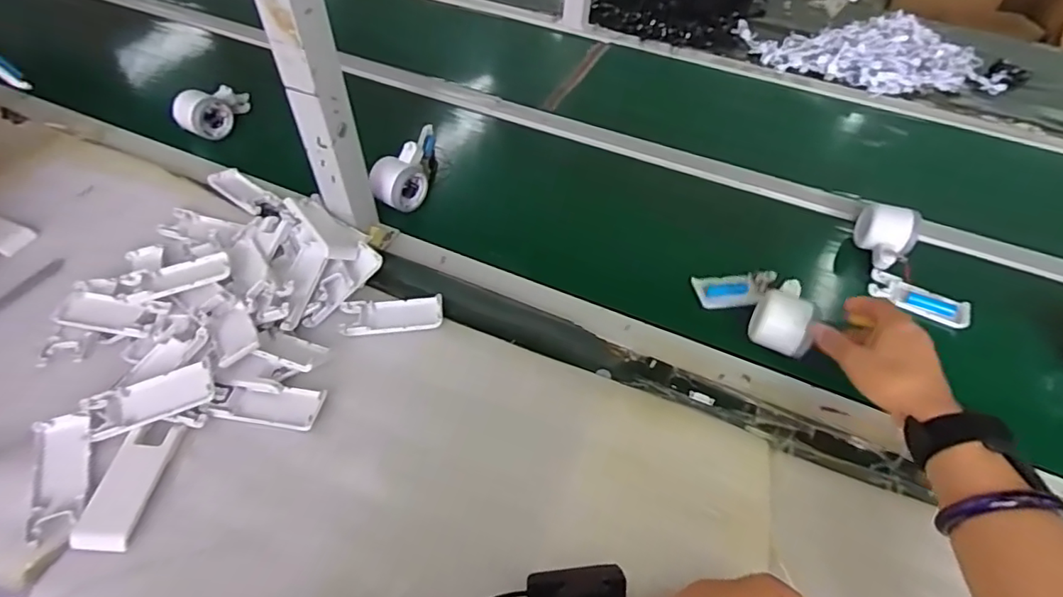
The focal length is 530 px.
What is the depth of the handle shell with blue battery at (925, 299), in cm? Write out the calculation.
Opposite edges: (870, 282), (971, 319)
Real size ≈ 12.6 cm
Size in pixels = sqrt((971 - 870)^2 + (319 - 282)^2) = 108 px
Distance = focal length * real size / size in pixels = 530 * 12.6 / 108 = 61.8 cm
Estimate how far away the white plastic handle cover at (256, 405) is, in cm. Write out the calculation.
Opposite edges: (200, 407), (315, 421)
Real size ≈ 10.5 cm
Size in pixels = sqrt((315 - 200)^2 + (421 - 407)^2) = 116 px
Distance = focal length * real size / size in pixels = 530 * 10.5 / 116 = 48.0 cm
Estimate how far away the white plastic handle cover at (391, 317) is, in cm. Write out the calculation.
Opposite edges: (341, 325), (443, 316)
Real size ≈ 10.9 cm
Size in pixels = sqrt((443 - 341)^2 + (325 - 316)^2) = 102 px
Distance = focal length * real size / size in pixels = 530 * 10.9 / 102 = 56.6 cm
